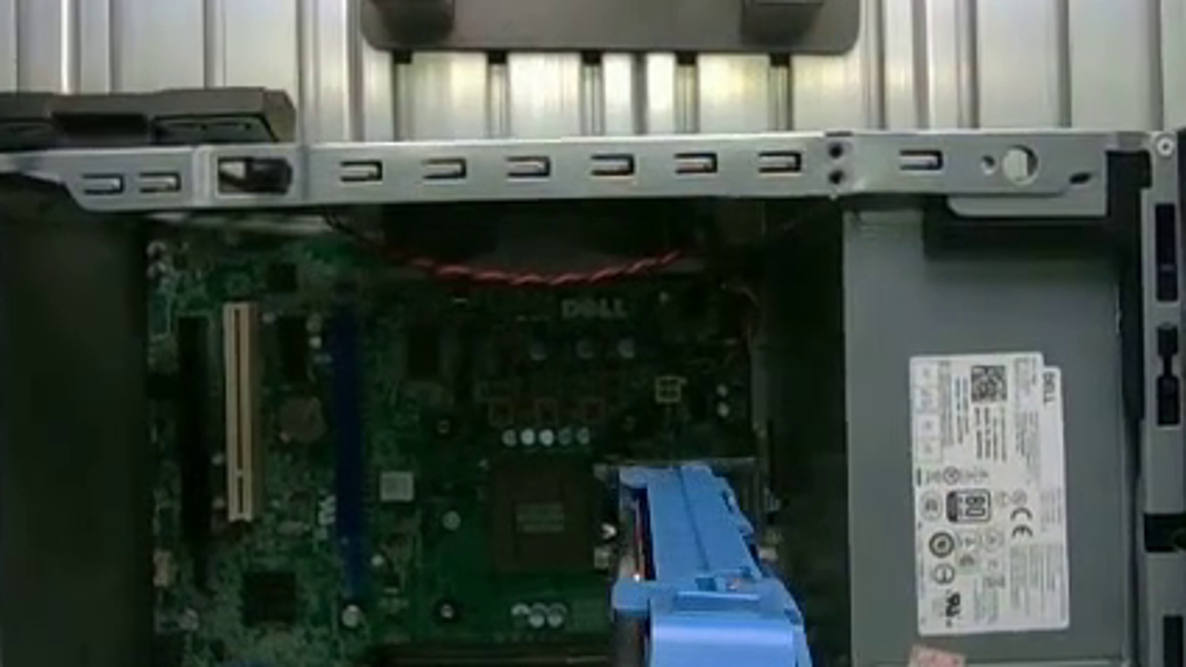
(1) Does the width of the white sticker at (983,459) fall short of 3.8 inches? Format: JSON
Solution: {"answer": true}
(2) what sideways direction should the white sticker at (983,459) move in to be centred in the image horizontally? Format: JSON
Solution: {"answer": "left"}
